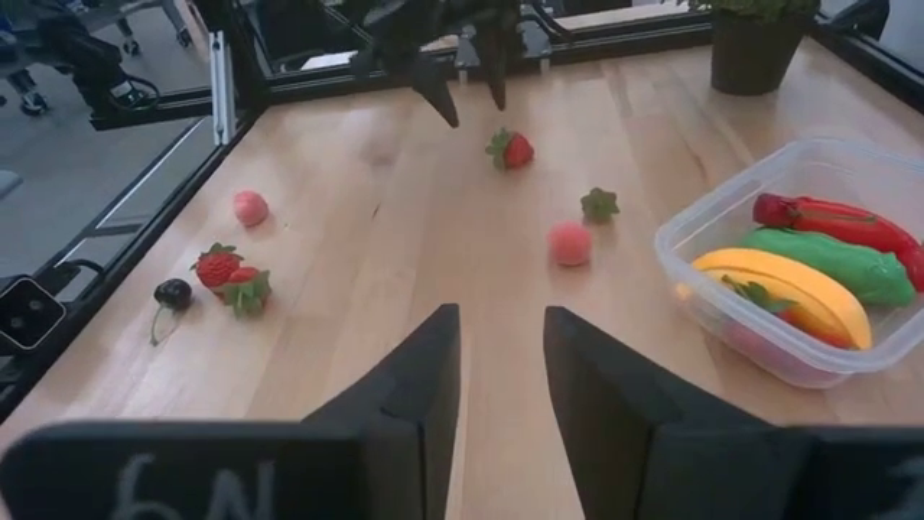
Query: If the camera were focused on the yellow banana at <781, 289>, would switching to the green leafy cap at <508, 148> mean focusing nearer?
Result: no
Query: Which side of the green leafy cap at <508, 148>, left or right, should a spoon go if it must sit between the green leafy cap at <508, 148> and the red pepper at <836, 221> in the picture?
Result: right
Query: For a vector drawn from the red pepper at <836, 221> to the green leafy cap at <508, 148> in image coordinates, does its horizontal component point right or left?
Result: left
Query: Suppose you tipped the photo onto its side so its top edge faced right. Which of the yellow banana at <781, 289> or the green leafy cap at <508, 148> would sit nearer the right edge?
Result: the green leafy cap
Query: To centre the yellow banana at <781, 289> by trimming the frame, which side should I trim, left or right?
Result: left
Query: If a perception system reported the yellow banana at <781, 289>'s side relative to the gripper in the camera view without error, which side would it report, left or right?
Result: right
